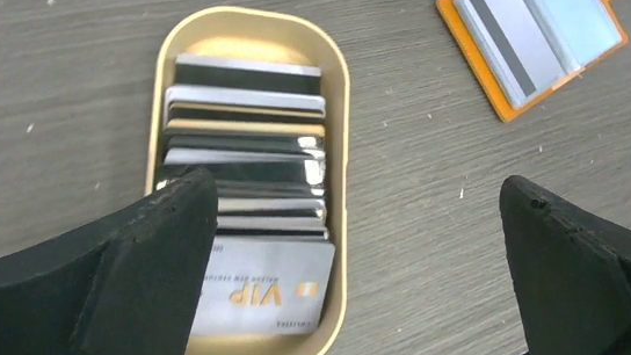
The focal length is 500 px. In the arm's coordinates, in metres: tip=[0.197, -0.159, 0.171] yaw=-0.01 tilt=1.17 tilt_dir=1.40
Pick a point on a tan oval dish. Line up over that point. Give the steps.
Tan oval dish: pixel (237, 33)
Going straight down, the gripper lands at: (273, 219)
Offset right in the image ≈ -0.024 m
Offset up in the image ≈ 0.106 m
Image right, in the arm's axes = (cos(yaw), sin(yaw)) = (cos(-0.01), sin(-0.01)) = (1.000, -0.010)
Image up, in the arm's axes = (-sin(yaw), cos(yaw)) = (0.010, 1.000)
Move = offset right · image right + offset up · image up = -0.024 · (1.000, -0.010) + 0.106 · (0.010, 1.000) = (-0.023, 0.106) m
New position = tip + move = (0.197, -0.159) + (-0.023, 0.106) = (0.174, -0.053) m
Distance to move = √((-0.023)² + 0.106²) = 0.108 m
Lined up to begin with (within 0.02 m)? 0.108 ≥ 0.02, so no
